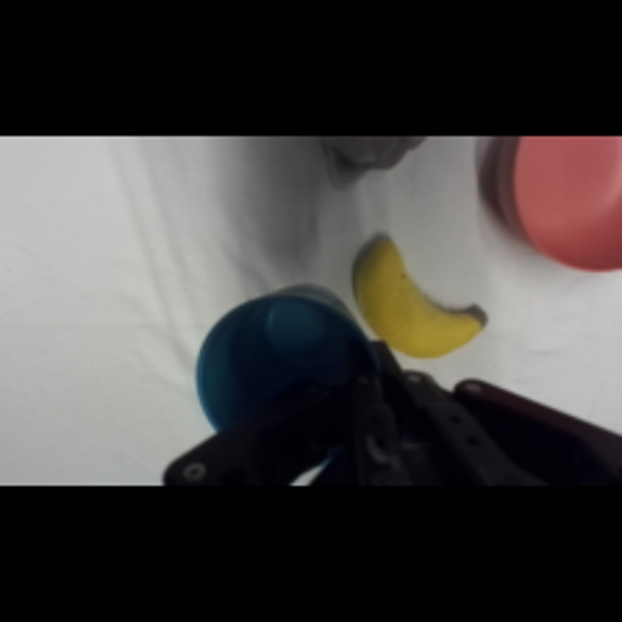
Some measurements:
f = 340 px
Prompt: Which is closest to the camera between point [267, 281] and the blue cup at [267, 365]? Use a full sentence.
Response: Point [267, 281] and the blue cup at [267, 365] differ in depth, and the closer of them is the blue cup at [267, 365].

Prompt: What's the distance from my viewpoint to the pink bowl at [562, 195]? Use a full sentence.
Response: From where the picture was taken, the pink bowl at [562, 195] is about 305 millimeters away.

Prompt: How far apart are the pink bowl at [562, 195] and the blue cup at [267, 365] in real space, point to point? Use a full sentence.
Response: The distance of the pink bowl at [562, 195] from the blue cup at [267, 365] is about 310 millimeters.

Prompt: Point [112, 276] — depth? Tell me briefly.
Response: Point [112, 276] has a depth from the camera of 315 millimeters.

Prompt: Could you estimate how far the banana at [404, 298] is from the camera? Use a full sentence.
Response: From the viewpoint of this photo, the banana at [404, 298] is 296 millimeters away.

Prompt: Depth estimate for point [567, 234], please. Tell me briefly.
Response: Point [567, 234] has a depth from the camera of 308 millimeters.

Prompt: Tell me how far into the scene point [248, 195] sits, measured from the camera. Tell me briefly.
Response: The photo places point [248, 195] at a depth of 299 millimeters.

